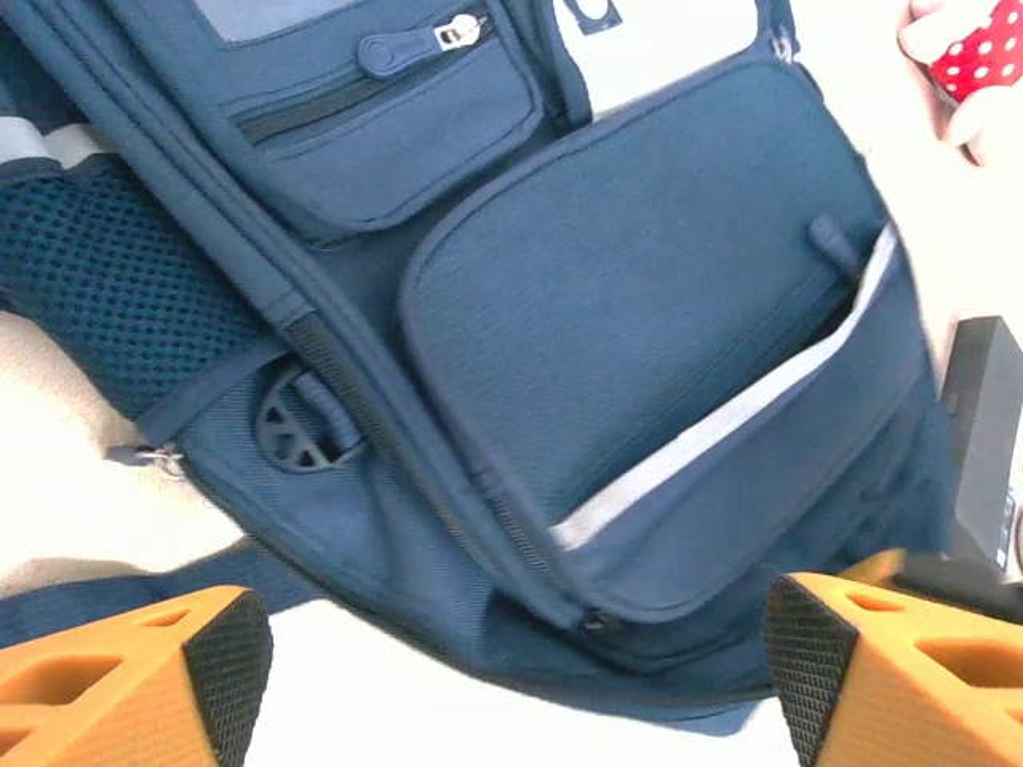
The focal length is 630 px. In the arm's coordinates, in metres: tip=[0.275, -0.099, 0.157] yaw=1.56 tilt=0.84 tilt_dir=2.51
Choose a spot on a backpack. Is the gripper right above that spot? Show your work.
Backpack: pixel (531, 376)
Spot straight below the gripper: (316, 562)
Error right in the picture ≈ 0.051 m
Error up in the picture ≈ 0.055 m
Picture right, in the arm's axes = (cos(yaw), sin(yaw)) = (cos(1.56), sin(1.56)) = (0.011, 1.000)
Picture up, in the arm's axes = (-sin(yaw), cos(yaw)) = (-1.000, 0.011)
Move = error right × picture right + error up × picture up = 0.051 × (0.011, 1.000) + 0.055 × (-1.000, 0.011) = (-0.054, 0.052) m
New position = tip + move = (0.275, -0.099) + (-0.054, 0.052) = (0.221, -0.047) m
Distance to move = √((-0.054)² + 0.052²) = 0.075 m
Lined up (within 0.02 m)? 0.075 ≥ 0.02, so no
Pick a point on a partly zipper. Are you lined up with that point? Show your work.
Partly zipper: pixel (395, 59)
Spot straight below the gripper: (316, 562)
Error right in the picture ≈ 0.006 m
Error up in the picture ≈ 0.148 m
Picture right, in the arm's axes = (cos(yaw), sin(yaw)) = (cos(1.56), sin(1.56)) = (0.011, 1.000)
Picture up, in the arm's axes = (-sin(yaw), cos(yaw)) = (-1.000, 0.011)
Move = error right × picture right + error up × picture up = 0.006 × (0.011, 1.000) + 0.148 × (-1.000, 0.011) = (-0.148, 0.008) m
New position = tip + move = (0.275, -0.099) + (-0.148, 0.008) = (0.127, -0.091) m
Distance to move = √((-0.148)² + 0.008²) = 0.148 m
Lined up (within 0.02 m)? 0.148 ≥ 0.02, so no
